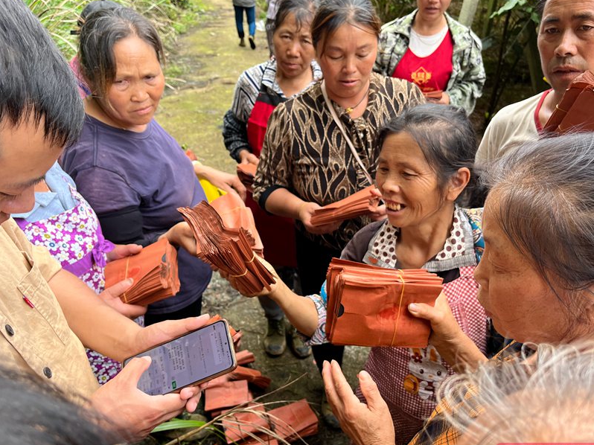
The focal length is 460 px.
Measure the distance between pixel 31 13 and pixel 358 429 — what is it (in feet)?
4.15

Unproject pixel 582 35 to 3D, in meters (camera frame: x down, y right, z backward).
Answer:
(-0.74, 1.13, -1.82)

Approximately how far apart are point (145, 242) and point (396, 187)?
45.3 inches

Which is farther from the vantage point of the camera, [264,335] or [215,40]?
[215,40]

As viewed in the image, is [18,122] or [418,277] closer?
[18,122]

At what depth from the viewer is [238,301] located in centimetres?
352

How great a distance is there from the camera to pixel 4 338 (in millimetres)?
1117

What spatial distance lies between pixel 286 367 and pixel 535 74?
3479 millimetres

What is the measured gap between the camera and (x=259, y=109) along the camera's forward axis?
2948mm

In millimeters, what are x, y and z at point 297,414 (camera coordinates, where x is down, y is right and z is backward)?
(1028, 2, -2436)

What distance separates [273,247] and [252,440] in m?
1.14

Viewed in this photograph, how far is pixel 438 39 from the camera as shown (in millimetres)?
3321

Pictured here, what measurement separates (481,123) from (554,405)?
5429 millimetres

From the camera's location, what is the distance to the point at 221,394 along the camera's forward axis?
98.6 inches

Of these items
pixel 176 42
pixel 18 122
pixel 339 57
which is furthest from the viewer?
pixel 176 42

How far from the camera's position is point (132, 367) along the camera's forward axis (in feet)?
4.20

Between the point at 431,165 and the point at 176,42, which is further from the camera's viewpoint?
the point at 176,42

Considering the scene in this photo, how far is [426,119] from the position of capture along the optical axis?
1.73 metres

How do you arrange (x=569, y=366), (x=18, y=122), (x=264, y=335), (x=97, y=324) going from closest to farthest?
1. (x=569, y=366)
2. (x=18, y=122)
3. (x=97, y=324)
4. (x=264, y=335)

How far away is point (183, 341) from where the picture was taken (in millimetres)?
1562

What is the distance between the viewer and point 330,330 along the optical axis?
1.48 meters

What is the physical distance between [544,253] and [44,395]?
97cm

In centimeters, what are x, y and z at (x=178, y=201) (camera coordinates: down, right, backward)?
(-10, -55, -214)
